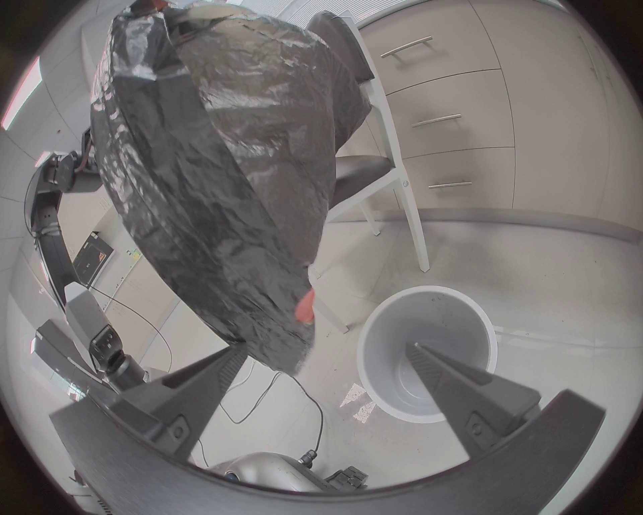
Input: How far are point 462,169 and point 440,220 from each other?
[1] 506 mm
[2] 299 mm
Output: 2
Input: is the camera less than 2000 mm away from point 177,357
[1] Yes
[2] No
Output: 1
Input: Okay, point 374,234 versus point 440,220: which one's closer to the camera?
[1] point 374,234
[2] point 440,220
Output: 2
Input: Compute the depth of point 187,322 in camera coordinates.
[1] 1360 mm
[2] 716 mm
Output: 1
